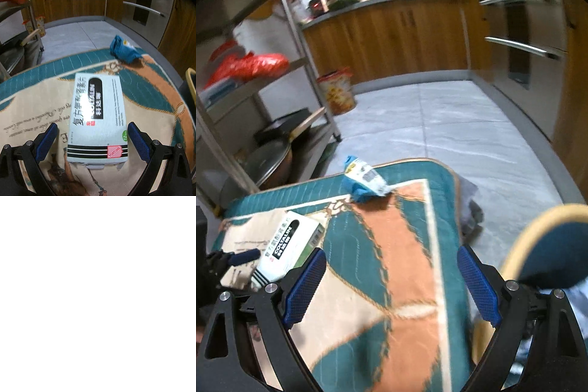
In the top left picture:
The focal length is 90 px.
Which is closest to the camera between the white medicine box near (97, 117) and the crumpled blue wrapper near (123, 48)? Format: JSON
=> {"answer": "white medicine box"}
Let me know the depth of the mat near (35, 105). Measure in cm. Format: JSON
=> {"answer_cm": 12.7}
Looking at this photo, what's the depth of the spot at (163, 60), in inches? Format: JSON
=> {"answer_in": 20.8}
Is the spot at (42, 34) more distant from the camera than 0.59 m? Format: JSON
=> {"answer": true}
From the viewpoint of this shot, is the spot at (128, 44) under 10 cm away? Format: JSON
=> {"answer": false}
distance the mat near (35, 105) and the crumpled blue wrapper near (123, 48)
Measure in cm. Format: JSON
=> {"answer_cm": 19.4}
